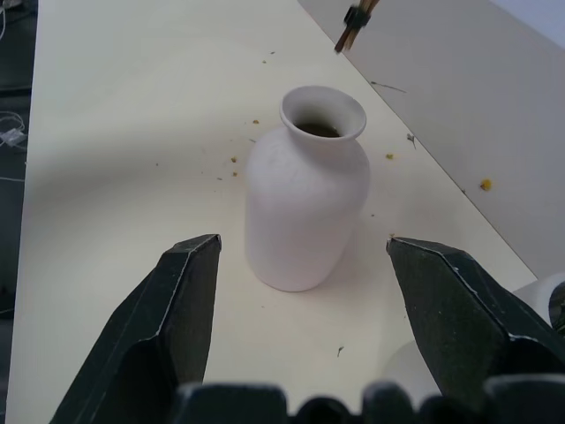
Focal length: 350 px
<question>What depth does the camera see the point at (414, 298) at? Tell me briefly.</question>
<answer>The camera is 8.7 cm from the point at (414, 298).</answer>
<question>Along the camera's optical axis, how much farther is the point at (334, 343) than the point at (276, 162)? Tell me briefly.</question>
<answer>My estimate is 5.6 cm.</answer>
<question>what is distance between the point at (334, 343) and the point at (433, 126)
Tell me briefly.</question>
<answer>Just about 29.4 cm.</answer>
<question>What is the true 3D distance from the point at (424, 193) to the point at (276, 188)? Tell me briefly.</question>
<answer>That's roughly 21.9 cm.</answer>
<question>Tell me how far into the scene the point at (424, 193) sits, measured from the camera. Tell me briefly.</question>
<answer>Looks like 35.7 cm.</answer>
<question>Estimate depth: the point at (276, 188). Tell me briefly.</question>
<answer>It's 19.7 cm away.</answer>
<question>nearer the camera? the point at (207, 150) or the point at (433, 126)
Tell me briefly.</question>
<answer>The point at (207, 150) is the nearer one.</answer>
<question>The point at (414, 298) is how far from the point at (207, 150)? Tell me briefly.</question>
<answer>I'd say 29.2 cm.</answer>
